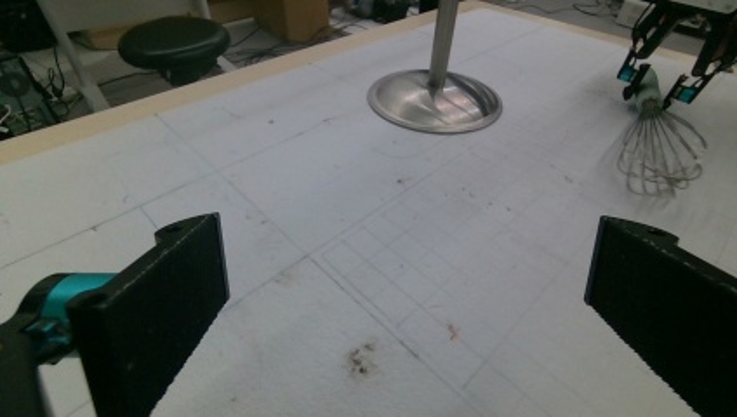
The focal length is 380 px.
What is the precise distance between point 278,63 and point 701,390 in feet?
1.681

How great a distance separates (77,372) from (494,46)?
59.1 cm

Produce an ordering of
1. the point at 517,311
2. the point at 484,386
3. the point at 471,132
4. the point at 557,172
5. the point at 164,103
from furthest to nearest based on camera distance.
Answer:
the point at 164,103
the point at 471,132
the point at 557,172
the point at 517,311
the point at 484,386

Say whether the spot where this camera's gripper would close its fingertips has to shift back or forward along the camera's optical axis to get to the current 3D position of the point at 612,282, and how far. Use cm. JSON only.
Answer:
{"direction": "back", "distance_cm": 2.7}

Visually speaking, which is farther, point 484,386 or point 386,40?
point 386,40

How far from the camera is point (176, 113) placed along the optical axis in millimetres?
394

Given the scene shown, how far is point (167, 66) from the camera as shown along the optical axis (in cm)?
105.9

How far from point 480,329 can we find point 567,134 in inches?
10.01

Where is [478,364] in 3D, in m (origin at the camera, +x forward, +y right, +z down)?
(0.206, 0.060, 0.085)

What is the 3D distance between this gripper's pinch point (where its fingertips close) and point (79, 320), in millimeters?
80

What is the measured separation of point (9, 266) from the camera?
0.246 metres

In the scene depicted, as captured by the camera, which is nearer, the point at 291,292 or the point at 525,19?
the point at 291,292

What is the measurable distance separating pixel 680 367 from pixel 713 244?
0.284 m

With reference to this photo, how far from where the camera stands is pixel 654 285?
0.074 m

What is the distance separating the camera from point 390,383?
0.198 meters

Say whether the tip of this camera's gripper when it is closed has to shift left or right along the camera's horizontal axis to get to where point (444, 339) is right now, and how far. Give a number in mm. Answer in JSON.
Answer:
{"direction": "right", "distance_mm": 34}

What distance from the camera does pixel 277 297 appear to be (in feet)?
0.768

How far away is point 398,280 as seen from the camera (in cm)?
24.6

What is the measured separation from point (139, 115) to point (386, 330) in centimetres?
34.3

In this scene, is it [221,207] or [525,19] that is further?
[525,19]

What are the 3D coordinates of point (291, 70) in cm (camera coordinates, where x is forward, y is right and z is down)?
(47.5, -9.8, -17.5)

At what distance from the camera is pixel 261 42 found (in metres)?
2.265

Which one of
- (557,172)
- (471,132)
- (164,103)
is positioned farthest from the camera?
(164,103)

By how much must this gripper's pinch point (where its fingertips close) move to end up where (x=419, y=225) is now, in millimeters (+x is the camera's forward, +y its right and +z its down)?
(169, 29, 5)

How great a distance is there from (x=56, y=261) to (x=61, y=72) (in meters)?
1.850

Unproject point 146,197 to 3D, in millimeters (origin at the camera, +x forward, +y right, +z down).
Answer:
(298, -176, -9)

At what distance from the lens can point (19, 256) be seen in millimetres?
252
